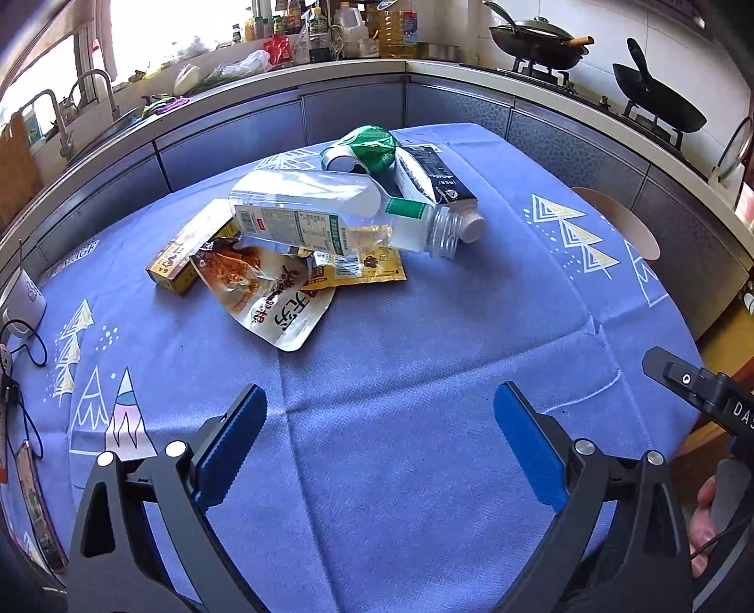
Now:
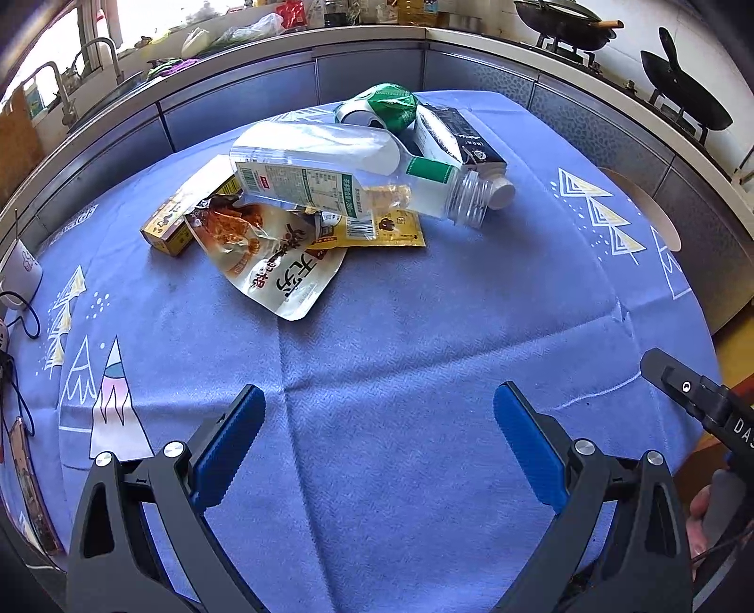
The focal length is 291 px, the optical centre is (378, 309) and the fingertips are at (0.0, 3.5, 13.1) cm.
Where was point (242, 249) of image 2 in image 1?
[243, 288]
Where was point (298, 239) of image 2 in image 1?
[292, 279]
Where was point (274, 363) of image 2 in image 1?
[276, 390]
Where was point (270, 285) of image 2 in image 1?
[269, 320]
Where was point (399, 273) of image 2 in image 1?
[383, 306]
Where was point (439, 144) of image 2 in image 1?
[415, 185]
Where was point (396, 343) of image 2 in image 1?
[382, 369]
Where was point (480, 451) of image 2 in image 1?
[462, 459]
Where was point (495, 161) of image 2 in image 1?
[466, 198]
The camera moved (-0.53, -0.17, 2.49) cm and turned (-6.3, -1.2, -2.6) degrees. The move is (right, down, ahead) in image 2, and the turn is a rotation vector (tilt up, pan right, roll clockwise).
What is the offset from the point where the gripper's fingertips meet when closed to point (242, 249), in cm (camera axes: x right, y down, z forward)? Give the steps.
Match in image 1: (243, 288)
Lens distortion: small
Without the rotation = (243, 288) rotated by (6.3, 1.2, 2.6) degrees = (250, 250)
Disparity in x = 250 - 242 = 8 px, too small to triangulate
Depth ~ 18.9 cm
Right of the camera ~ -9.7 cm
Down from the camera ~ -4.3 cm
Offset = (right, down, depth) - fingertips = (-9.7, -4.3, 18.9) - (0.0, 3.5, 13.1) = (-9.7, -7.8, 5.8) cm
Is that point where the fingertips would close? no
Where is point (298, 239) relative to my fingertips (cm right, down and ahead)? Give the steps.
Match in image 1: (292, 279)
Lens distortion: small
Without the rotation = (292, 279) rotated by (6.3, 1.2, 2.6) degrees = (299, 243)
Disparity in y = 243 - 239 = 4 px, too small to triangulate
Depth ~ 20.4 cm
Right of the camera ~ -5.9 cm
Down from the camera ~ -5.1 cm
Offset = (right, down, depth) - fingertips = (-5.9, -5.1, 20.4) - (0.0, 3.5, 13.1) = (-5.9, -8.6, 7.3) cm
Is that point where the fingertips would close? no
